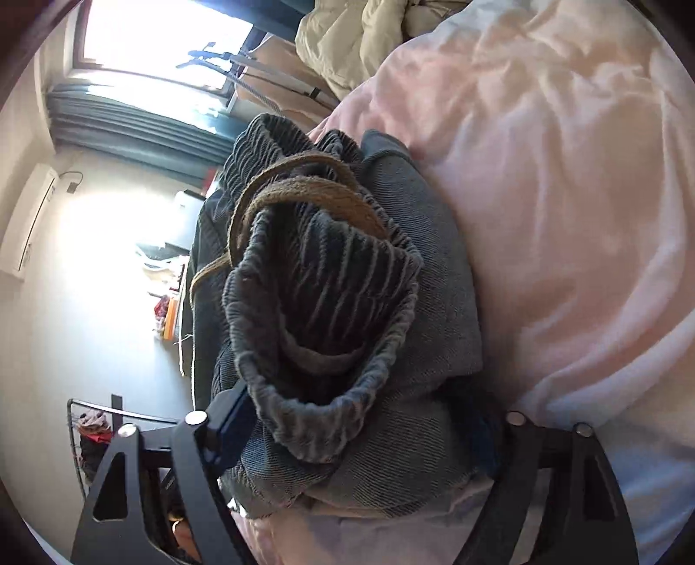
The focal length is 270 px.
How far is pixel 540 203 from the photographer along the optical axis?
0.10m

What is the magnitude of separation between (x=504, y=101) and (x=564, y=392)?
0.16m

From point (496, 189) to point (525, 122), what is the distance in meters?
0.05

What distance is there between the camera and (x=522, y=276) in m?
0.10

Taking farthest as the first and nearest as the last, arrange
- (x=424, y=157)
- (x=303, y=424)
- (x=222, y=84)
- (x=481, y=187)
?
(x=222, y=84) > (x=424, y=157) > (x=481, y=187) > (x=303, y=424)

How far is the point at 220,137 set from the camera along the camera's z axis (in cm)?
123.7

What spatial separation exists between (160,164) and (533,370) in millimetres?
2186

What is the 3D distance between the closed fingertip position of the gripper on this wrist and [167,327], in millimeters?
1437

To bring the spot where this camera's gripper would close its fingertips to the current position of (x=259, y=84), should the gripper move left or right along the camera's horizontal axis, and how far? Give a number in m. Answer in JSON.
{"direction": "left", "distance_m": 0.405}

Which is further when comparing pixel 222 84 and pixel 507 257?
pixel 222 84

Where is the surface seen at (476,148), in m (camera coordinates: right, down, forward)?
(0.075, -0.087, 0.131)

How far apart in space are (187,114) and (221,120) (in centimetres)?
22.5

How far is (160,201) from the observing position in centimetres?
149.9

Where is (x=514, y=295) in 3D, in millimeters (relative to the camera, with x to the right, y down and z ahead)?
(74, 1, 106)

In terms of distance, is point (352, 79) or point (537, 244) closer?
point (537, 244)

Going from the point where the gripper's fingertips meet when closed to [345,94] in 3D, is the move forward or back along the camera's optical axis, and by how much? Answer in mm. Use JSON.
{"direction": "forward", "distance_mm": 515}

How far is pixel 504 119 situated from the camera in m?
0.11

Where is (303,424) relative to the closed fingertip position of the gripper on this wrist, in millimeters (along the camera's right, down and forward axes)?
(-14, -2, -66)

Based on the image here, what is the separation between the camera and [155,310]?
1.35 metres

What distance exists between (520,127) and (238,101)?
5.214 feet

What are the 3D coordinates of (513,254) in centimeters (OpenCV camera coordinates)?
(7.7, -1.8, 11.0)

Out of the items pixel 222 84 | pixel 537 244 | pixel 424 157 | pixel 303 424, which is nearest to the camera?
pixel 303 424

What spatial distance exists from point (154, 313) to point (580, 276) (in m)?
1.87

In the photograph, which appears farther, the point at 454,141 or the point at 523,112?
the point at 454,141

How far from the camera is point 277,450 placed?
0.07m

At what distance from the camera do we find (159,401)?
50.08 inches

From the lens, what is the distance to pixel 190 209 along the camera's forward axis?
1121 mm
